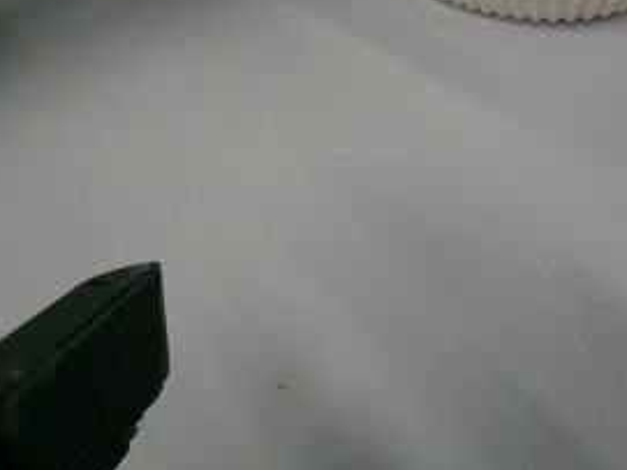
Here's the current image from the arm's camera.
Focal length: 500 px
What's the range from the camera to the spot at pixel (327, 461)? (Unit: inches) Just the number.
4.6

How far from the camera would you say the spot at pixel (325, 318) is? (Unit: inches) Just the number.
5.6

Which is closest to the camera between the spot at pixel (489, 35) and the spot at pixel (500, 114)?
spot at pixel (500, 114)

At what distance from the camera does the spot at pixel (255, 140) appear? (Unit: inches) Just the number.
7.7

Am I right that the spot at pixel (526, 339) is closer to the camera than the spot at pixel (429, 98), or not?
Yep

